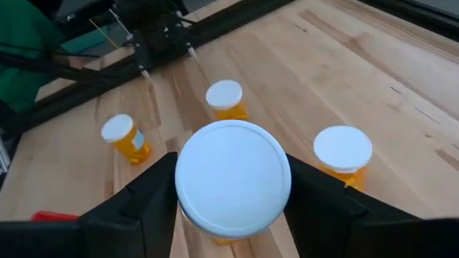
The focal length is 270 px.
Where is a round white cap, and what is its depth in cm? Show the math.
Position in the image: (224, 92)
Edges: (206, 94), (242, 94)
Apparent size = 242 − 206 = 36 px
Physical size ≈ 4.6 cm
Depth = focal length × physical size ÷ apparent size = 270 × 4.6 ÷ 36 = 34.5 cm
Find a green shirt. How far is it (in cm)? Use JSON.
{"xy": [14, 25], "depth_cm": 107.7}
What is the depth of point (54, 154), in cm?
48.3
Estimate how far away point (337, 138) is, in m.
0.233
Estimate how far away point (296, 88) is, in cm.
38.4
